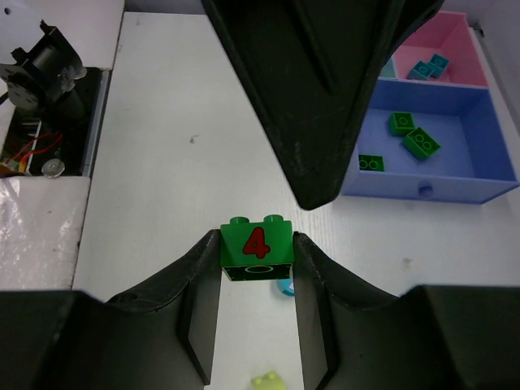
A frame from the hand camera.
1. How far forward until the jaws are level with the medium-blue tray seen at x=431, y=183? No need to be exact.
21 cm.
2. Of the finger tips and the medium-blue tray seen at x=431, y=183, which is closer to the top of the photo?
The medium-blue tray seen at x=431, y=183.
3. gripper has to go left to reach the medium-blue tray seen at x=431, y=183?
No.
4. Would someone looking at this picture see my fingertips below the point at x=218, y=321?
No.
